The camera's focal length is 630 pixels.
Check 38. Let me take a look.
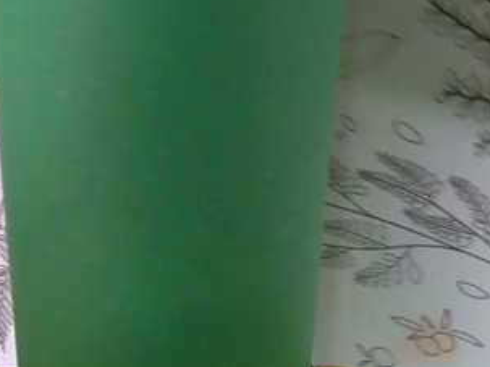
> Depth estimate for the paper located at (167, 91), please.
approx. 5.2 centimetres
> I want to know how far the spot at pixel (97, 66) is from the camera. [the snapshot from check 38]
approx. 5.1 centimetres
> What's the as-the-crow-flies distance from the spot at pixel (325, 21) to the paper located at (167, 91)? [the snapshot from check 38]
approx. 1.7 centimetres
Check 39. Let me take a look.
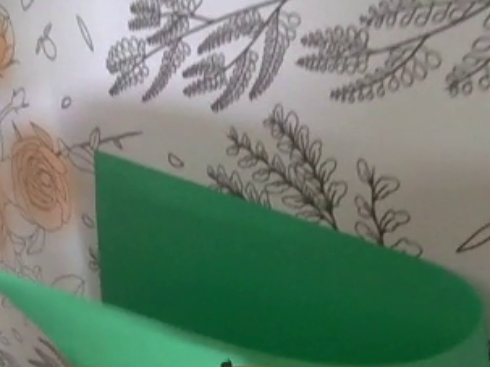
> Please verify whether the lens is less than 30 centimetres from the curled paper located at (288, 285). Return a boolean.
true
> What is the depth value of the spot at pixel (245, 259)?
approx. 12.5 centimetres
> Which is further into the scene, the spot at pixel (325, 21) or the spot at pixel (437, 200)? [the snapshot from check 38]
the spot at pixel (437, 200)
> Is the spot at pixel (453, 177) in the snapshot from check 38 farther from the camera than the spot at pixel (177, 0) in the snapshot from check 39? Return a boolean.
true
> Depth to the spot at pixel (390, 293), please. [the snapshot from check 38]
approx. 15.6 centimetres
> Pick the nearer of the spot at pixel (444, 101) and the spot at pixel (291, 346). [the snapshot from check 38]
the spot at pixel (291, 346)
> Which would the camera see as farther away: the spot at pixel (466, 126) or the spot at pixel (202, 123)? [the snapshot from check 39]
the spot at pixel (202, 123)
